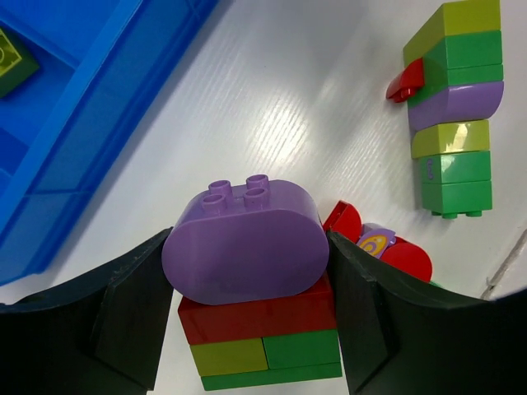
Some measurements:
Operator: Ignore everything else; how wide is the yellow-green brick at pixel column 453, row 137? A rough figure will do. Say it as you would aloud.
Robot: Two centimetres.
Operator: The yellow-green brick at pixel column 453, row 137 — how long is it? A rough figure will do. Say it as you would aloud.
Robot: Five centimetres.
Operator: What's the distance between the bright blue plastic tray at pixel column 107, row 53 and the yellow-green brick at pixel column 453, row 137? A rough figure will do. Say it as you would aloud.
Robot: Twenty-one centimetres.
